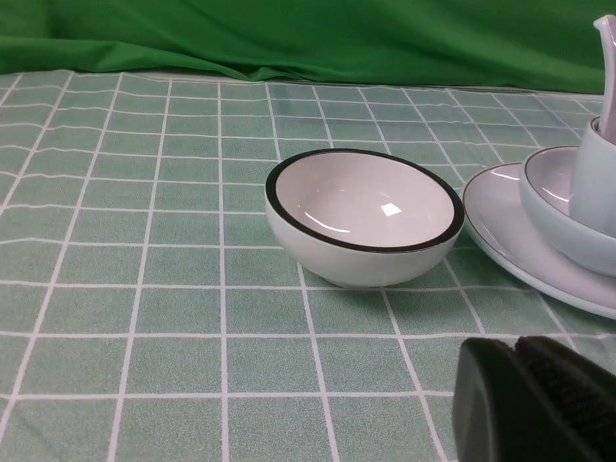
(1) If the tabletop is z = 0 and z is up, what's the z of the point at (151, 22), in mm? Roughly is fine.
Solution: roughly 44 millimetres
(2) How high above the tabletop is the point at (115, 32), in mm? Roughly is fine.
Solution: roughly 32 millimetres
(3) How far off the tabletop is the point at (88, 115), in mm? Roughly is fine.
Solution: roughly 0 millimetres
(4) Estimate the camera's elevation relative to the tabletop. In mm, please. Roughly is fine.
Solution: roughly 226 millimetres
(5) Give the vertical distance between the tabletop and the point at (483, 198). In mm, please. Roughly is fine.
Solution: roughly 17 millimetres
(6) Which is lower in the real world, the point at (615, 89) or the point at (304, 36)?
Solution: the point at (304, 36)
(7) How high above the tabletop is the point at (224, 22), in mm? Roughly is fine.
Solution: roughly 48 millimetres
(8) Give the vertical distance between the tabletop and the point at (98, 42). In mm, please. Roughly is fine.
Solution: roughly 27 millimetres
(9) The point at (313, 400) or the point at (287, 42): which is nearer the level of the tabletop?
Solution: the point at (313, 400)
